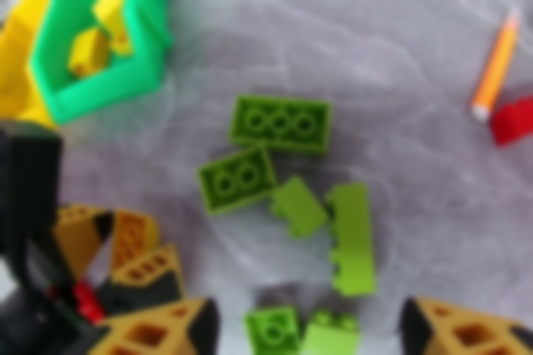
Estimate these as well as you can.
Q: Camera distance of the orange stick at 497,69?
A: 20.5 cm
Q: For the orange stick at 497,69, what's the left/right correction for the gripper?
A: 14.6 cm to the right
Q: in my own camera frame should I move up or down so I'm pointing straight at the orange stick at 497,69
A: up
